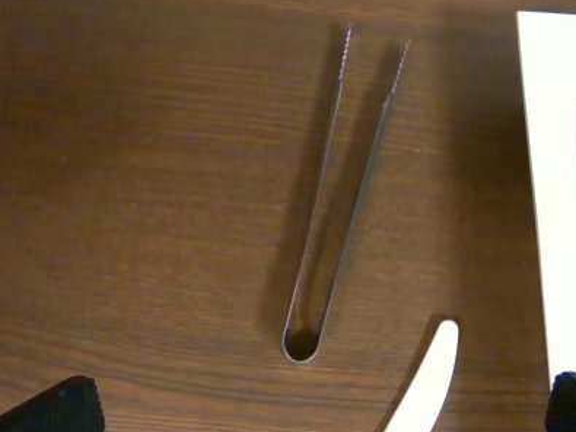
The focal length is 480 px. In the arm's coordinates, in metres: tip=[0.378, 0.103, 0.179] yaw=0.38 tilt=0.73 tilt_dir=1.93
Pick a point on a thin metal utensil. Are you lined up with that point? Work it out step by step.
Thin metal utensil: at (308, 336)
Where the gripper would land if lowered vertically: (317, 378)
Offset right in the picture ≈ -0.007 m
Offset up in the picture ≈ 0.024 m
Picture right, in the arm's axes = (cos(yaw), sin(yaw)) = (cos(0.38), sin(0.38)) = (0.929, 0.371)
Picture up, in the arm's axes = (-sin(yaw), cos(yaw)) = (-0.371, 0.929)
Move = offset right × picture right + offset up × picture up = -0.007 × (0.929, 0.371) + 0.024 × (-0.371, 0.929) = (-0.015, 0.020) m
New position = tip + move = (0.378, 0.103) + (-0.015, 0.020) = (0.363, 0.123) m
Length of the move = √((-0.015)² + 0.020²) = 0.025 m
Lined up (within 0.02 m)? 0.025 ≥ 0.02, so no
